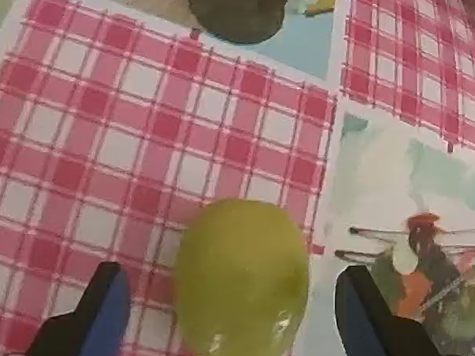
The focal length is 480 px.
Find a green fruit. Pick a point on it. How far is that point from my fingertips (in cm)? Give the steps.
Where the fingertips would meet: pixel (227, 271), depth ≈ 13.1 cm
Green fruit: pixel (243, 254), depth ≈ 12.4 cm
Forward = object depth − fingertip depth = 12.4 − 13.1 = -0.7 cm
Right of the fingertips ≈ 0.4 cm
Down from the fingertips ≈ -0.6 cm
Total distance = √(forward² + right² + down²) = √((-0.7)² + 0.4² + (-0.6)²) = 1.0 cm
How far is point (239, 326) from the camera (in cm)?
11.9
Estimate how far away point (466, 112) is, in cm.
21.4
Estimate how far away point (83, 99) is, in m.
0.155
